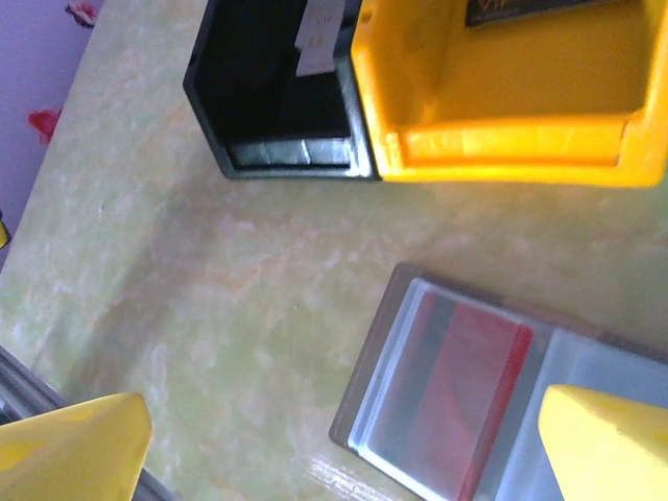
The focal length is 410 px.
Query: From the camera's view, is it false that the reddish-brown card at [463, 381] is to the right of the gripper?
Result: no
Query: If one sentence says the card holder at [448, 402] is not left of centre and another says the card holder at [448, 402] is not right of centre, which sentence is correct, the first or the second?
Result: the first
